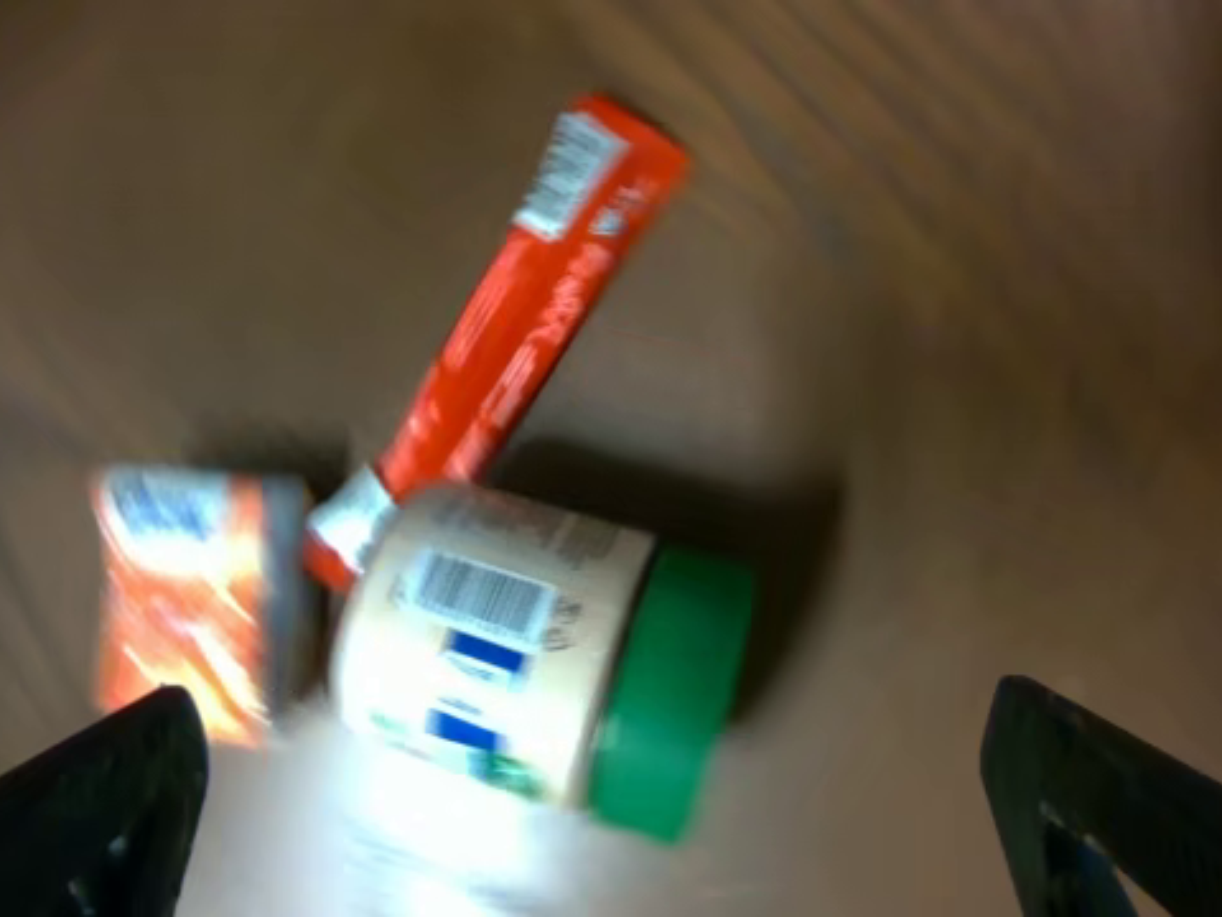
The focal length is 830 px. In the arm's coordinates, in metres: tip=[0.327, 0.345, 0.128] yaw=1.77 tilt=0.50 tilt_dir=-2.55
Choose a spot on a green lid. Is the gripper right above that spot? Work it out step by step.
Green lid: pixel (693, 615)
Spot straight below the gripper: (657, 638)
Error right in the picture ≈ 0.007 m
Error up in the picture ≈ 0.004 m
Picture right, in the arm's axes = (cos(yaw), sin(yaw)) = (cos(1.77), sin(1.77)) = (-0.198, 0.980)
Picture up, in the arm's axes = (-sin(yaw), cos(yaw)) = (-0.980, -0.198)
Move = error right × picture right + error up × picture up = 0.007 × (-0.198, 0.980) + 0.004 × (-0.980, -0.198) = (-0.005, 0.006) m
Goal = tip + move = (0.327, 0.345) + (-0.005, 0.006) = (0.322, 0.351) m
Distance to move = √((-0.005)² + 0.006²) = 0.008 m
Lined up (within 0.02 m)? 0.008 < 0.02, so yes
